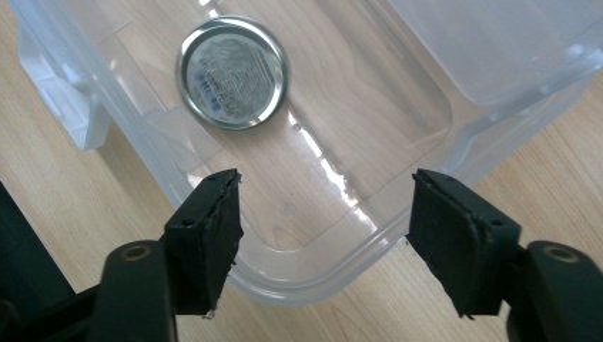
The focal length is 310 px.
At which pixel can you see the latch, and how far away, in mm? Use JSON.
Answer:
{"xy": [76, 120], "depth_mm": 165}

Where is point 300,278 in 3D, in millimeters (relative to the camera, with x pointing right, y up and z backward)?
(-1, -75, -215)

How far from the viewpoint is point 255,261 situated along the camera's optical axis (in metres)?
0.216

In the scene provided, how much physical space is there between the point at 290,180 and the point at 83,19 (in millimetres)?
197

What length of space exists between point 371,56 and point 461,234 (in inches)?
7.63

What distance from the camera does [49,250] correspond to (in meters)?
0.209

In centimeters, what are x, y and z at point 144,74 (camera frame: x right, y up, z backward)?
(-11.6, 7.1, -22.7)

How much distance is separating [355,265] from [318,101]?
0.122 m

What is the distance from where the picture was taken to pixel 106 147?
22.0cm

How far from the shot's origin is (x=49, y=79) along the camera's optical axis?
6.71 inches

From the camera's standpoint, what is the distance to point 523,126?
23.7 cm

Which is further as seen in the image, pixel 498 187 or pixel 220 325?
pixel 498 187

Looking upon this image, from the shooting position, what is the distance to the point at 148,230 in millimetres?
214

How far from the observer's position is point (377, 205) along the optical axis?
225 mm

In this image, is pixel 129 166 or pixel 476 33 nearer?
pixel 129 166

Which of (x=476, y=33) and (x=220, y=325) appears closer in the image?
(x=220, y=325)

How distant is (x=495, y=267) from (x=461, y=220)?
12mm

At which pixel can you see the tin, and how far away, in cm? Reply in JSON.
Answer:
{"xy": [234, 73], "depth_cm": 23.0}

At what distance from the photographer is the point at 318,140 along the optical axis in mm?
228
